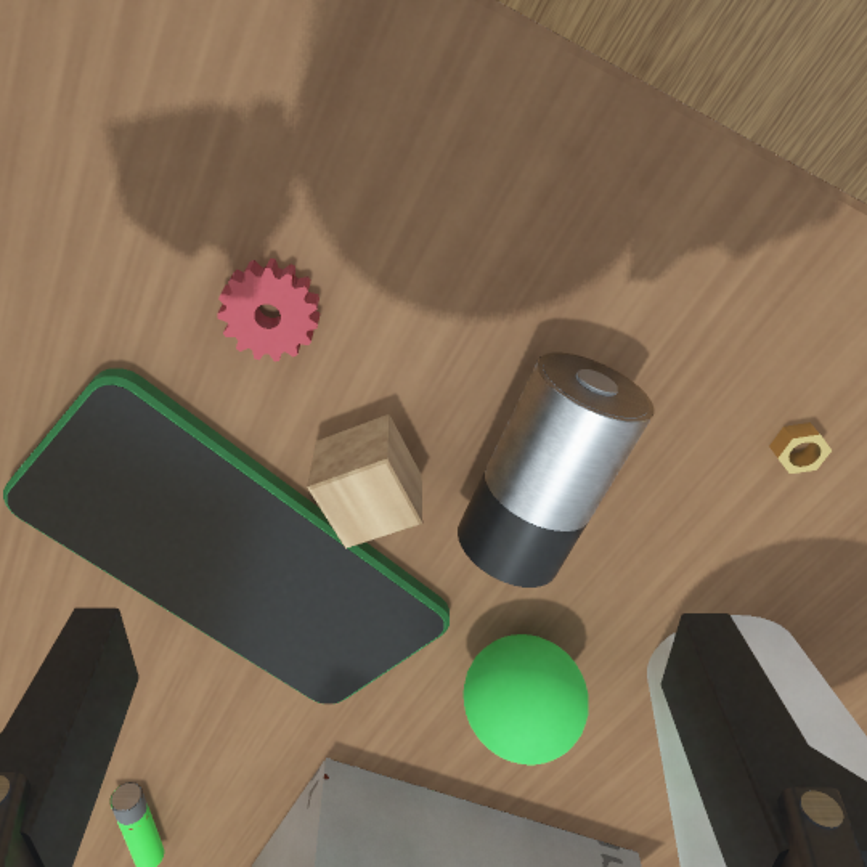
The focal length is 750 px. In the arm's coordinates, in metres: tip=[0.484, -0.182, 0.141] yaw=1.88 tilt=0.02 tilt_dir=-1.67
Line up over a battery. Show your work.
Battery: at (551, 468)
Spot straight below the gripper: (402, 357)
Offset right in the image ≈ 0.039 m
Offset up in the image ≈ -0.016 m
Image right, in the arm's axes = (cos(yaw), sin(yaw)) = (cos(1.88), sin(1.88)) = (-0.304, 0.953)
Image up, in the arm's axes = (-sin(yaw), cos(yaw)) = (-0.953, -0.304)
Move = offset right · image right + offset up · image up = 0.039 · (-0.304, 0.953) + (-0.016) · (-0.953, -0.304) = (0.003, 0.042) m
Target = tip + move = (0.484, -0.182) + (0.003, 0.042) = (0.487, -0.140) m
Length of the move = √(0.003² + 0.042²) = 0.042 m
Lined up before moving (within 0.02 m)? 0.042 ≥ 0.02, so no
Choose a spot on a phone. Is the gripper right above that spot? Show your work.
Phone: at (220, 541)
Spot straight below the gripper: (402, 357)
Offset right in the image ≈ -0.059 m
Offset up in the image ≈ -0.064 m
Image right, in the arm's axes = (cos(yaw), sin(yaw)) = (cos(1.88), sin(1.88)) = (-0.304, 0.953)
Image up, in the arm's axes = (-sin(yaw), cos(yaw)) = (-0.953, -0.304)
Move = offset right · image right + offset up · image up = -0.059 · (-0.304, 0.953) + (-0.064) · (-0.953, -0.304) = (0.079, -0.037) m
Target = tip + move = (0.484, -0.182) + (0.079, -0.037) = (0.563, -0.219) m
Length of the move = √(0.079² + (-0.037)²) = 0.087 m
Lined up (within 0.02 m)? 0.087 ≥ 0.02, so no
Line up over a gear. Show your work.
Gear: at (276, 294)
Spot straight below the gripper: (402, 357)
Offset right in the image ≈ -0.033 m
Offset up in the image ≈ 0.023 m
Image right, in the arm's axes = (cos(yaw), sin(yaw)) = (cos(1.88), sin(1.88)) = (-0.304, 0.953)
Image up, in the arm's axes = (-sin(yaw), cos(yaw)) = (-0.953, -0.304)
Move = offset right · image right + offset up · image up = -0.033 · (-0.304, 0.953) + 0.023 · (-0.953, -0.304) = (-0.012, -0.038) m
Target = tip + move = (0.484, -0.182) + (-0.012, -0.038) = (0.472, -0.220) m
Length of the move = √((-0.012)² + (-0.038)²) = 0.040 m
Lined up before moving (within 0.02 m)? 0.040 ≥ 0.02, so no
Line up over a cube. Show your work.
Cube: at (366, 482)
Spot straight below the gripper: (402, 357)
Offset right in the image ≈ -0.009 m
Offset up in the image ≈ -0.026 m
Image right, in the arm's axes = (cos(yaw), sin(yaw)) = (cos(1.88), sin(1.88)) = (-0.304, 0.953)
Image up, in the arm's axes = (-sin(yaw), cos(yaw)) = (-0.953, -0.304)
Move = offset right · image right + offset up · image up = -0.009 · (-0.304, 0.953) + (-0.026) · (-0.953, -0.304) = (0.028, -0.001) m
Target = tip + move = (0.484, -0.182) + (0.028, -0.001) = (0.512, -0.183) m
Length of the move = √(0.028² + (-0.001)²) = 0.028 m
Lined up before moving (within 0.02 m)? 0.028 ≥ 0.02, so no
